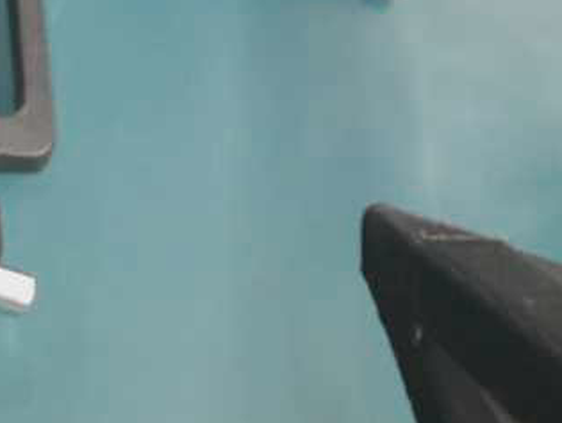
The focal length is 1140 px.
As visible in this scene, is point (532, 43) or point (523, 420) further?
point (532, 43)

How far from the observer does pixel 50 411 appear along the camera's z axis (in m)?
0.301

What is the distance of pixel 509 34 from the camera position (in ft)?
1.548

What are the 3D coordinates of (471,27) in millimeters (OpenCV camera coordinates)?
(77, -74, 464)

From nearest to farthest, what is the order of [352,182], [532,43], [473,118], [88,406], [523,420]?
[523,420] < [88,406] < [352,182] < [473,118] < [532,43]

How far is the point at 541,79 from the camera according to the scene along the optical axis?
465 millimetres

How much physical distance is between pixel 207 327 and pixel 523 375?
226 mm

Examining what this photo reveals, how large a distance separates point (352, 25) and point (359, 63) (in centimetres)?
1.9

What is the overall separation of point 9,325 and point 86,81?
94 mm

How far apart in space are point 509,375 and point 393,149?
0.956ft

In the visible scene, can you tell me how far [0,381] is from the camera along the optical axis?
29.9 cm

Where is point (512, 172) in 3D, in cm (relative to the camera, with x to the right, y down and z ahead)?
(8.5, -1.5, 42.7)

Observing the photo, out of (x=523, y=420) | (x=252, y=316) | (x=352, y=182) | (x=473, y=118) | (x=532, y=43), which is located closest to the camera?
(x=523, y=420)

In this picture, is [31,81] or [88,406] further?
[31,81]

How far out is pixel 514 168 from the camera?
0.429 m

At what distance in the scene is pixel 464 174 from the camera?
416 mm

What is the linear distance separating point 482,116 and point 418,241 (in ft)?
0.988

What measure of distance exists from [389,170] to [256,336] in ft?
0.298

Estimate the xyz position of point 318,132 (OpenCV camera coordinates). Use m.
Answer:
(0.013, -0.027, 0.396)

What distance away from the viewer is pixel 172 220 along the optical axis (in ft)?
1.147

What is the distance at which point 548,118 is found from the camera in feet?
1.489

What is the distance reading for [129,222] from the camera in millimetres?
343

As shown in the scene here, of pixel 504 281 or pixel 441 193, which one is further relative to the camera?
pixel 441 193
